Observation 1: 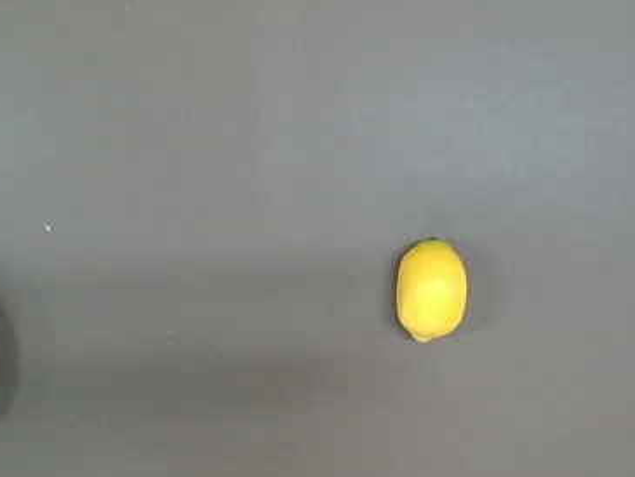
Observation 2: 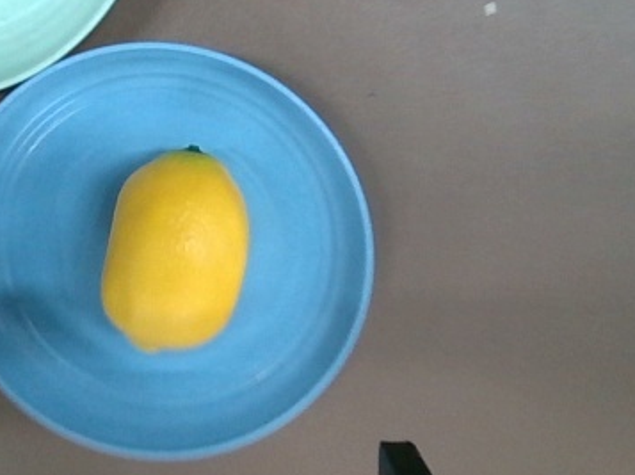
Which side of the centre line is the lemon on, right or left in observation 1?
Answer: Right.
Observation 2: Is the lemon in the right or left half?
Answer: Left.
